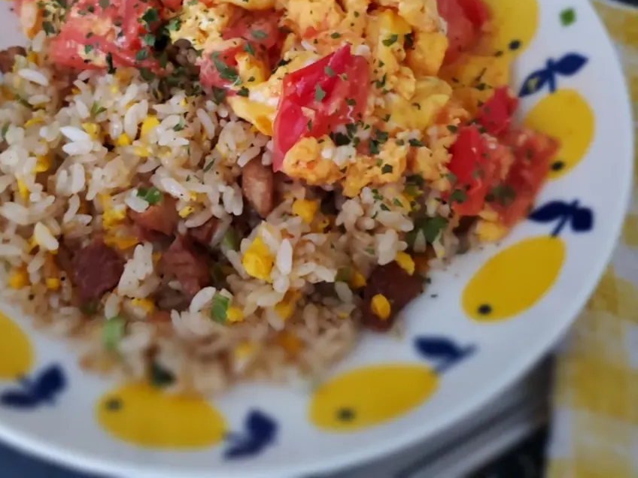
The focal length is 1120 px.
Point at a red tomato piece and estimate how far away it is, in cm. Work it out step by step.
Pixel: (320, 100)
Edges: (272, 149), (363, 58)
Span in the image = √((363 − 272)² + (149 − 58)²) = 129 px
Physical span ≈ 4.1 cm
Depth = focal length × physical span / span in the image = 1120 × 4.1 / 129 = 35.6 cm
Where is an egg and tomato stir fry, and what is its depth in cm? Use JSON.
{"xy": [299, 49], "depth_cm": 36.7}
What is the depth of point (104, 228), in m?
0.37
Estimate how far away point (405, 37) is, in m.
0.37
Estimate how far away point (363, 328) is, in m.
0.35
